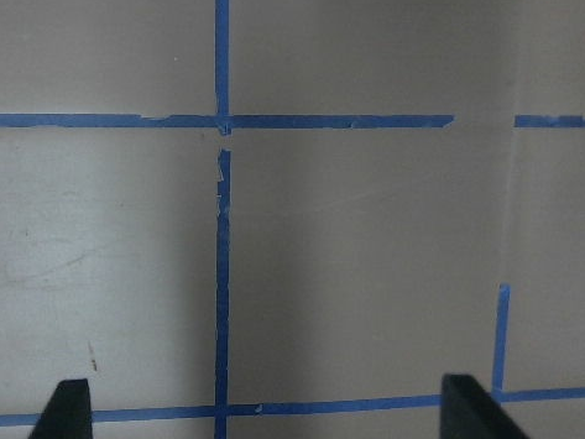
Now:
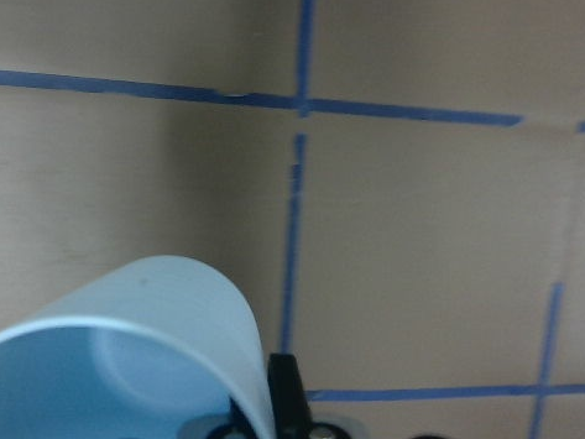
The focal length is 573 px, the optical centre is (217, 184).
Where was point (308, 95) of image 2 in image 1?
[230, 113]
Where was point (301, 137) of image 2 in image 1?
[225, 154]
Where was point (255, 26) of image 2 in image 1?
[170, 54]
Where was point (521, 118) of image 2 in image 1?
[451, 118]
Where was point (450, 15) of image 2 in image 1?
[362, 26]
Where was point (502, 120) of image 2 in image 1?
[429, 123]
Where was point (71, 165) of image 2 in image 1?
[8, 195]
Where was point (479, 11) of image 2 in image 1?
[391, 20]
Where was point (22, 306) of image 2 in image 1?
out of view
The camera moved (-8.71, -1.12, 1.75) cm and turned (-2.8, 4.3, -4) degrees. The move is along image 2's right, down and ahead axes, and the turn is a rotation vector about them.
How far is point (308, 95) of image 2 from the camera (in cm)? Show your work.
In image 1: (230, 113)
Lens distortion: small
With the camera's turn undone = (230, 113) rotated by (2.8, -4.3, 4) degrees = (193, 84)
Parallax in x = 193 - 308 = -115 px
Pixels from centre = 193 - 217 = -24 px
Depth = (focal length * move right - pixels from centre * move ahead) / parallax = (573 * (-8.71) - (-24) * 1.75) / (-115) = (-4990.83 - (-42)) / (-115) = -4948.83 / (-115) = 43.0 cm
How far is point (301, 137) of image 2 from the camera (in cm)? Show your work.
In image 1: (225, 154)
Lens distortion: small
With the camera's turn undone = (225, 154) rotated by (2.8, -4.3, 4) degrees = (185, 125)
Parallax in x = 185 - 301 = -116 px
Pixels from centre = 185 - 217 = -32 px
Depth = (focal length * move right - pixels from centre * move ahead) / parallax = (573 * (-8.71) - (-32) * 1.75) / (-116) = (-4990.83 - (-56)) / (-116) = -4934.83 / (-116) = 42.5 cm
